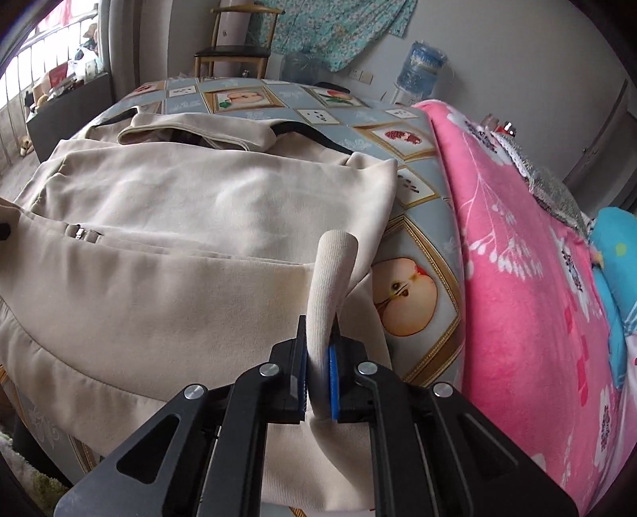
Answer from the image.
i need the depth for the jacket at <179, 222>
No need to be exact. 17 cm
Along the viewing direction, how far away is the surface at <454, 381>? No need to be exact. 14 cm
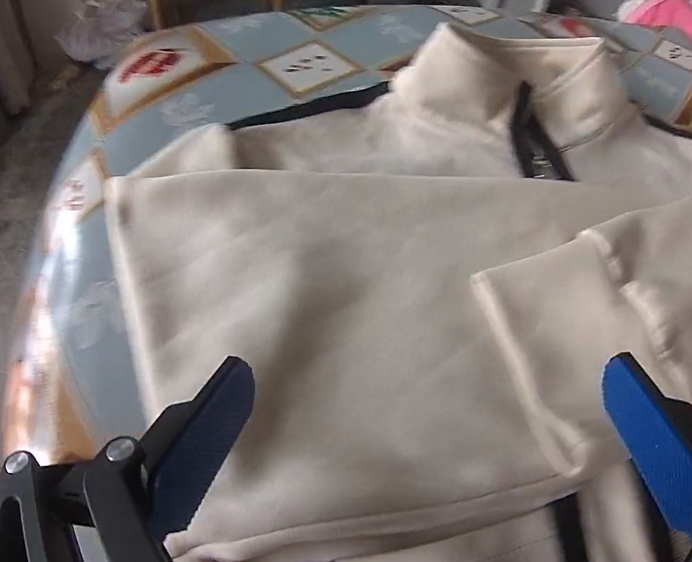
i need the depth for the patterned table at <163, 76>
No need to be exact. 30 cm
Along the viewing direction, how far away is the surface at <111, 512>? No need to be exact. 6 cm
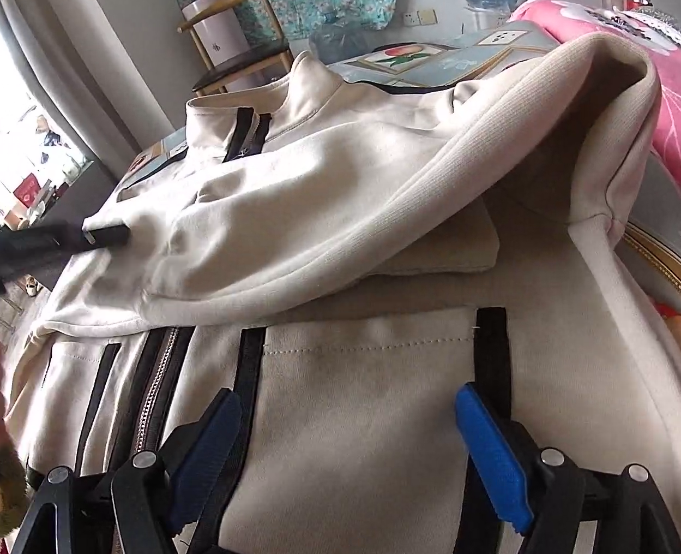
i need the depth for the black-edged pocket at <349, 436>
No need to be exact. 12 cm
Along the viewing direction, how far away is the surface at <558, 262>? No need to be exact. 13 cm
